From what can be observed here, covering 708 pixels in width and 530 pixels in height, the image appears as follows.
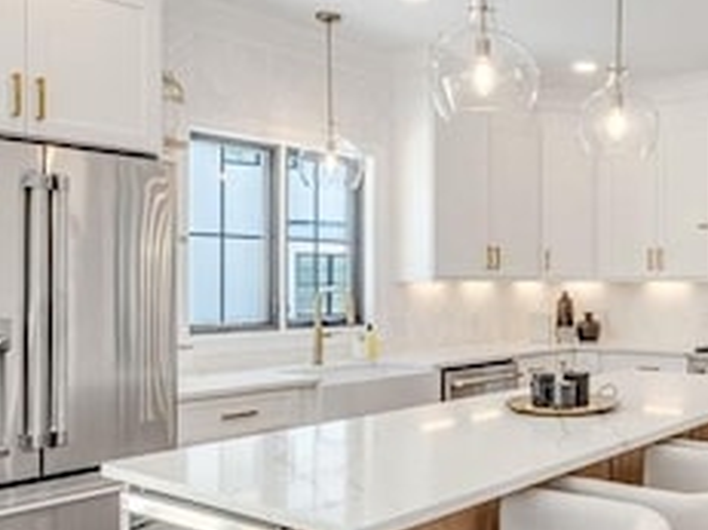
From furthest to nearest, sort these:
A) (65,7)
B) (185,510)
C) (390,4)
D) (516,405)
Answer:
(390,4) > (65,7) > (516,405) > (185,510)

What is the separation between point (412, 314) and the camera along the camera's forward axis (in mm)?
5303

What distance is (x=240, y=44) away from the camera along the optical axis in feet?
15.0

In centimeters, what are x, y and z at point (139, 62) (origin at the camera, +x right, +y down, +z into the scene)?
(-73, -74, 349)

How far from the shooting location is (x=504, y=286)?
5.86 metres

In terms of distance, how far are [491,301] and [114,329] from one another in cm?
303

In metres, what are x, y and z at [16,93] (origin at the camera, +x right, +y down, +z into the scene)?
(-1.04, -0.56, 3.19)

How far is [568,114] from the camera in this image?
5.62m

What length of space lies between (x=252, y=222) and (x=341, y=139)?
2.27 ft

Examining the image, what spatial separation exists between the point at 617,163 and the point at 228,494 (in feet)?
14.1

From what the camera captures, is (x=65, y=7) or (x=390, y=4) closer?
(x=65, y=7)

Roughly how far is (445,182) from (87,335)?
2464 mm

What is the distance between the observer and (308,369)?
433 cm

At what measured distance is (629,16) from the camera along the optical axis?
412cm

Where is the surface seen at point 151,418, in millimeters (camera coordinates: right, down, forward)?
(-679, 557, 3376)

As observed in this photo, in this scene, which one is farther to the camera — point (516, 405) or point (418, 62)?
point (418, 62)

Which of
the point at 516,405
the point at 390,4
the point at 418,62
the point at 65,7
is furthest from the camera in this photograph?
the point at 418,62

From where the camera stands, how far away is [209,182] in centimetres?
454

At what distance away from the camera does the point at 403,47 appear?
5.09m

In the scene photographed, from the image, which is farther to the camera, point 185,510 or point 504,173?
point 504,173

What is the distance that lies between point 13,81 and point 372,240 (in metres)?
2.35

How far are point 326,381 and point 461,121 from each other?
193 cm

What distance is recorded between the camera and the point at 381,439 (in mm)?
2370
